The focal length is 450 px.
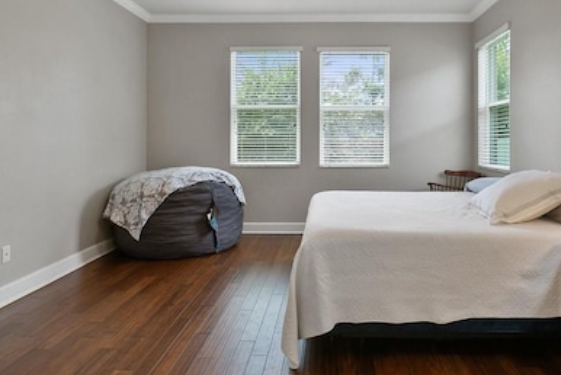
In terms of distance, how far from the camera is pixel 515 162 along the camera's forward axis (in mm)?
4016

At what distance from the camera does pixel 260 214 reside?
5.52 m

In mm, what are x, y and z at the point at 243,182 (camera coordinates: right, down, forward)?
(-437, -83, 5519)

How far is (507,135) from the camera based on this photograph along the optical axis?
4.22 m

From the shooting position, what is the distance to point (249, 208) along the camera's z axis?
18.1 ft

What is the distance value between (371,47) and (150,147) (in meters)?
2.96

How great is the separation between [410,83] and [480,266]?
3409mm

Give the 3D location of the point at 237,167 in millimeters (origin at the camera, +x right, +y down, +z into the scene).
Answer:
(-510, -260, 5517)

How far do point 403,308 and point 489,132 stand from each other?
10.4 ft

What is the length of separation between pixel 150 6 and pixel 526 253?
4604 millimetres

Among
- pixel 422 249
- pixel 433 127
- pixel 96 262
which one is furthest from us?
pixel 433 127

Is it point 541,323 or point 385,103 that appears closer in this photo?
point 541,323

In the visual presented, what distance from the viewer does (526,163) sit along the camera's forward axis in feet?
12.4

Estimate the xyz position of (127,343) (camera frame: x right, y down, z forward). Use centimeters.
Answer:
(-84, 85, 266)

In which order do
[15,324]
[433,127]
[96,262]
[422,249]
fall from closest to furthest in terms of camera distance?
[422,249]
[15,324]
[96,262]
[433,127]

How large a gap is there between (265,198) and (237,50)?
6.04 feet

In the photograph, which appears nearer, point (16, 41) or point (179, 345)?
point (179, 345)

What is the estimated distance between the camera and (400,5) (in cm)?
470

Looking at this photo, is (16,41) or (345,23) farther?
(345,23)

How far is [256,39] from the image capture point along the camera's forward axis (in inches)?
210

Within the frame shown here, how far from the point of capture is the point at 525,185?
2520mm

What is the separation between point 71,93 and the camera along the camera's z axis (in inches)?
157

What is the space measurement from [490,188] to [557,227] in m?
0.51
